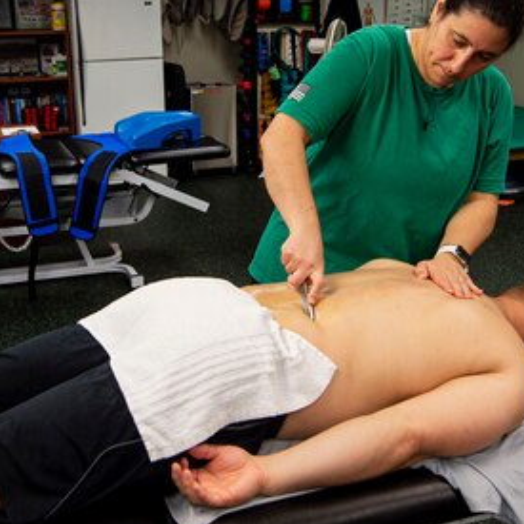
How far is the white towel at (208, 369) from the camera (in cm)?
125.6
